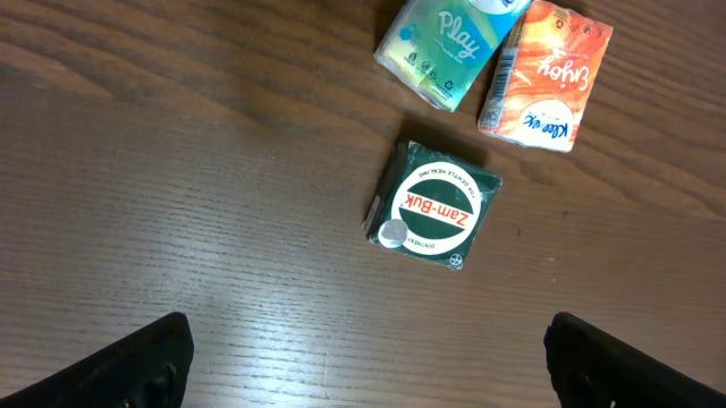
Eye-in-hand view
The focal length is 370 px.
Q1. If the green pack at (437, 192) slid straight away from the gripper, which way would it move across this image, left or right?
A1. right

Q2. Quick one: tapping the green pack at (437, 192) to move it nearer the orange pack at (553, 51). left or right side, as seen in the image?
A2. left

Q3. Which of the orange pack at (553, 51) or the green pack at (437, 192) would a wiper moving downward from the image's top border reach sooner?
A3. the orange pack

